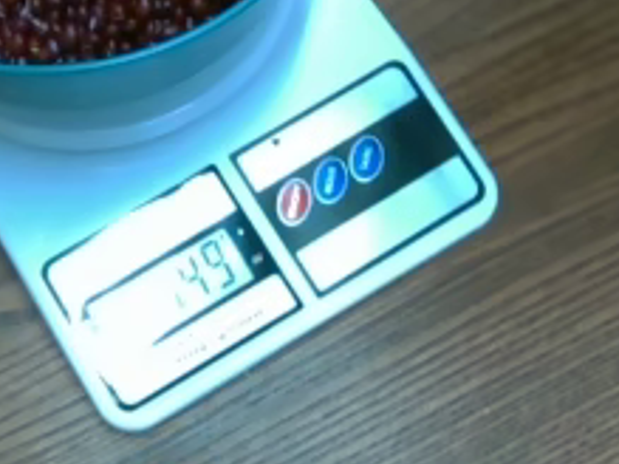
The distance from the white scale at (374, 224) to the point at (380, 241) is 0.006 metres.
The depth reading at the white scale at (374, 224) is 0.316 metres.
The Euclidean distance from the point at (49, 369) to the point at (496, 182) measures 0.170 metres.
